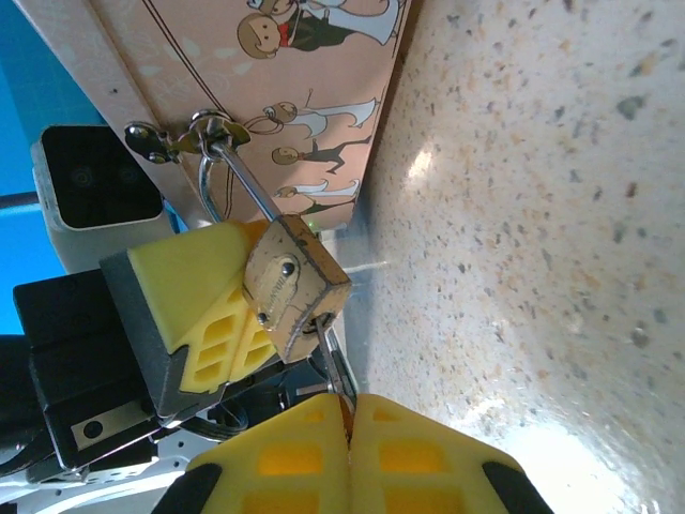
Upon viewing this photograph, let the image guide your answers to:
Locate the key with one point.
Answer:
(334, 363)

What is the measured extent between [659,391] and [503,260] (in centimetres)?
4.4

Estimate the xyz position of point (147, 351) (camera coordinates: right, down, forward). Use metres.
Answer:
(-0.059, 0.027, 0.125)

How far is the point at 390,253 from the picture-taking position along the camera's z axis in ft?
0.67

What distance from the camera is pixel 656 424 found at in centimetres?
6.4

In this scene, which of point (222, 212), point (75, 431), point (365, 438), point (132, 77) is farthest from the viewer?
point (222, 212)

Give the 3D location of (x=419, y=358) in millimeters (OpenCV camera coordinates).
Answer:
(34, 44, 188)

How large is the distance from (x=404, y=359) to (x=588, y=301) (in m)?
0.15

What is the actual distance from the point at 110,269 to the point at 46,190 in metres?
0.07

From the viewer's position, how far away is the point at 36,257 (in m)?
0.68

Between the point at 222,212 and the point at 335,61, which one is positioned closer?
the point at 335,61

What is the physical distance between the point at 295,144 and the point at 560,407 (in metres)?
0.12

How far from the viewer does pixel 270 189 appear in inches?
6.94

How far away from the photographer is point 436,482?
59mm

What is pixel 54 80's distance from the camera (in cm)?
63.3

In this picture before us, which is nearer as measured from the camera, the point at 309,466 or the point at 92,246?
the point at 309,466

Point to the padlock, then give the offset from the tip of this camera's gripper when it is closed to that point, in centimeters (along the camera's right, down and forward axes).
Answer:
(293, 284), offset (-1.4, -2.9, 1.1)

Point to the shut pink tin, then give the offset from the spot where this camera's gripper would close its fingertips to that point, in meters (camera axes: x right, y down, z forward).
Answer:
(245,97), offset (-0.032, -0.085, 0.035)

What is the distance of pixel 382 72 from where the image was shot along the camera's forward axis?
132 millimetres

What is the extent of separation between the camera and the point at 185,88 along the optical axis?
120mm
